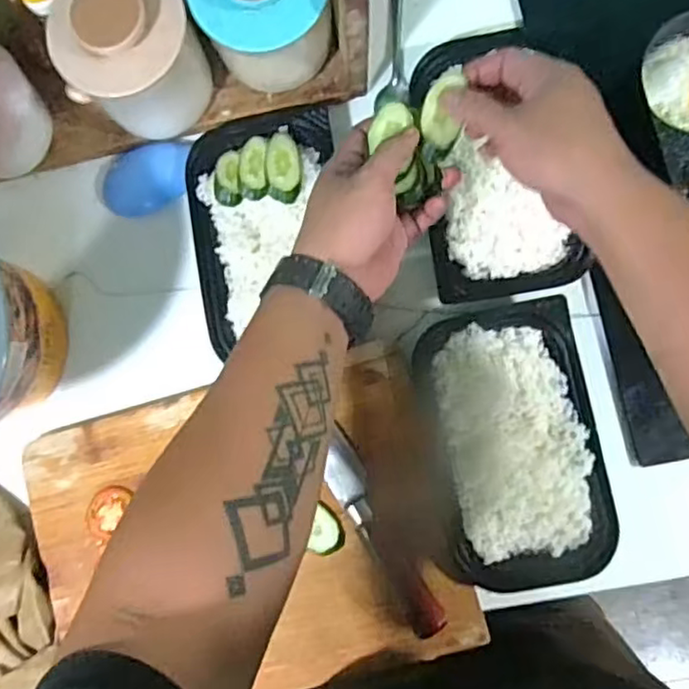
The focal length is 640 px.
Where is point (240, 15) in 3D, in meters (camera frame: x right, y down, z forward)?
(-0.076, -0.240, 0.456)

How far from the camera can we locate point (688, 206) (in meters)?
0.376

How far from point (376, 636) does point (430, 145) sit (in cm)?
38.7

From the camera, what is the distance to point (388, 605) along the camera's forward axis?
0.534 meters

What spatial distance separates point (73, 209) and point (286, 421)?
1.217 ft

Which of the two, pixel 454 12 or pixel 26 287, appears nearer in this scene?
pixel 26 287

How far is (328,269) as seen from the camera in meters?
0.405

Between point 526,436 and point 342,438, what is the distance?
0.150 meters

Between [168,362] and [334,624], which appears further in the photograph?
[168,362]

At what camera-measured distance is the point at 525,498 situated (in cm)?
54.2

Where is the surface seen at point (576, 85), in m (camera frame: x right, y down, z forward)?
(0.145, -0.163, 0.412)

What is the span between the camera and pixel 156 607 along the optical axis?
0.292m

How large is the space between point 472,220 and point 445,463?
20.8cm

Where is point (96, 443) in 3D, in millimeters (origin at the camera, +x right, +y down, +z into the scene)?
(-225, 90, 569)

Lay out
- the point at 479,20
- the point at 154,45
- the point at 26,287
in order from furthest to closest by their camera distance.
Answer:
1. the point at 479,20
2. the point at 26,287
3. the point at 154,45

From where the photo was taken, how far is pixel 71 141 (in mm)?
579

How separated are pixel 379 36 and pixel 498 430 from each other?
14.61 inches

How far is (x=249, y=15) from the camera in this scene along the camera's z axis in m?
0.457

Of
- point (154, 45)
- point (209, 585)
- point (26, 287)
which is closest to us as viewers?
point (209, 585)

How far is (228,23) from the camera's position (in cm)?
45.8

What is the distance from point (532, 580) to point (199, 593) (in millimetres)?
334

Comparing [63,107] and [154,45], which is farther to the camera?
[63,107]

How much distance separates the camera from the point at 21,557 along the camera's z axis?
21.84 inches
